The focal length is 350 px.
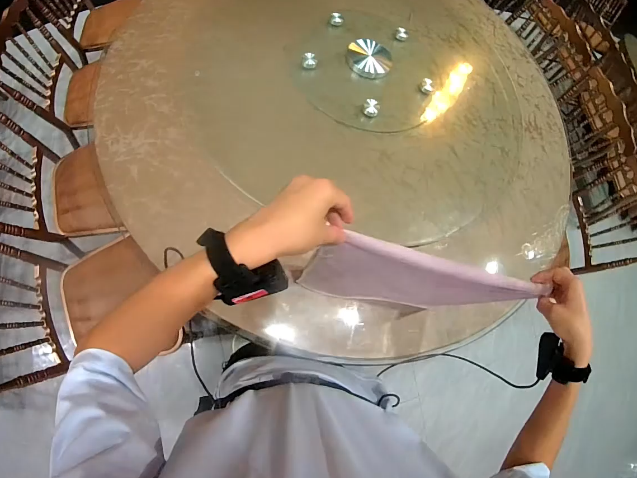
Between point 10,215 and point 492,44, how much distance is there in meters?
2.467

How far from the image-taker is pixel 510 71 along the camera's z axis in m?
1.068

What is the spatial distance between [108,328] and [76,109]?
117.3cm

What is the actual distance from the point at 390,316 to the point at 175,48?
2.974ft

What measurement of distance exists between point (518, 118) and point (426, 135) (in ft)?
1.418

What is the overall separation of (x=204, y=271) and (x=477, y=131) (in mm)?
940

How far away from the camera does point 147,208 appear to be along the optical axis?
0.692m

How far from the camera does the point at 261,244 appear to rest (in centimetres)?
30.4

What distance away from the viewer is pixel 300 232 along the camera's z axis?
31.8cm

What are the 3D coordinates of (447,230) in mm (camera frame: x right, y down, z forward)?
(324, -17, 823)

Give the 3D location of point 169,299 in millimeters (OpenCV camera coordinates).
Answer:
(-129, 55, 280)

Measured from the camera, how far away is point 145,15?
2.669 ft

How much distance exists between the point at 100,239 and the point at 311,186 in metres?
1.322

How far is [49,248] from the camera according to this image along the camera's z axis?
1.215 metres

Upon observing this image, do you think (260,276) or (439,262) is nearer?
(260,276)

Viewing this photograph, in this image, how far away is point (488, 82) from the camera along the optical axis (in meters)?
1.005

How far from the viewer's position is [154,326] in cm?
27.7

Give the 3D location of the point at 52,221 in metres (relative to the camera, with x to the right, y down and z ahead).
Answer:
(-0.867, -0.034, 0.883)

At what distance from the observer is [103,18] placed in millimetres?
1047
